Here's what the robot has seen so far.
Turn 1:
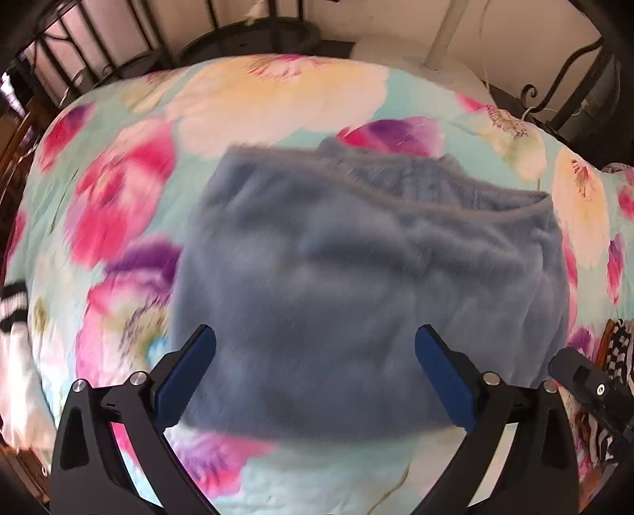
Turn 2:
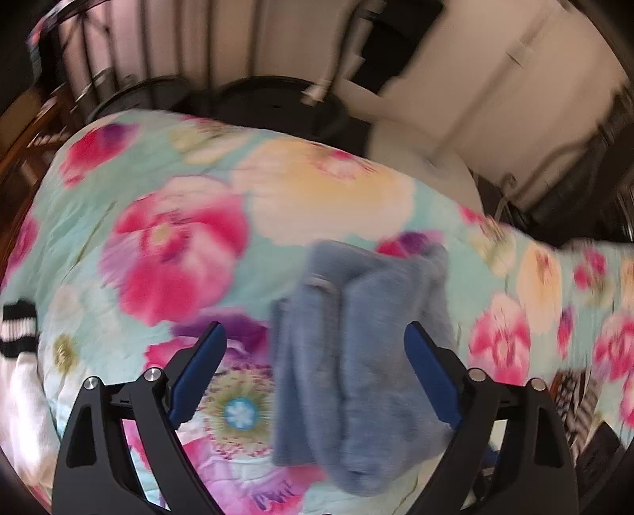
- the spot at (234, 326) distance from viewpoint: 235mm
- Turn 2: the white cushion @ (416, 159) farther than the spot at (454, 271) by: 224mm
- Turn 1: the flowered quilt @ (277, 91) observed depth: 225mm
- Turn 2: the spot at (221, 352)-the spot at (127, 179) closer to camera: The spot at (221, 352)
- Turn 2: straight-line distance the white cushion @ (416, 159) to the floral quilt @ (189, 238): 555mm
